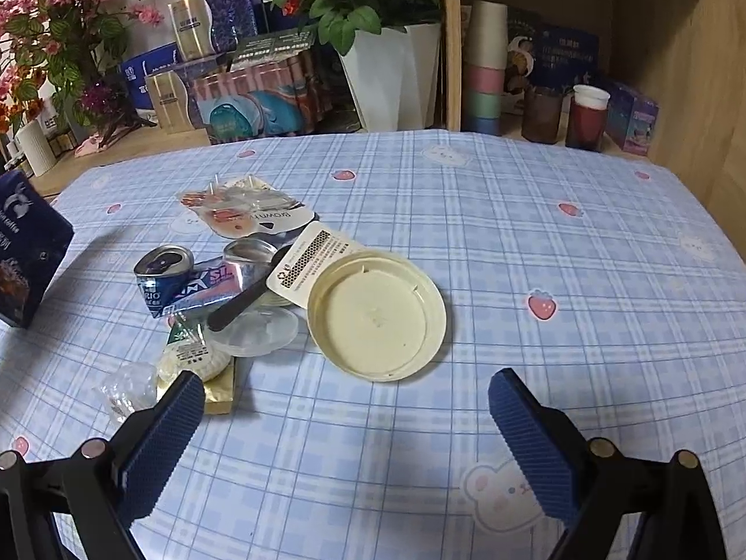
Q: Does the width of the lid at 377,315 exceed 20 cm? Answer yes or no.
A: No
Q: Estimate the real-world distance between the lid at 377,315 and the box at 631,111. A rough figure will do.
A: 62 cm
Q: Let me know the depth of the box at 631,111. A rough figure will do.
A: 44 cm
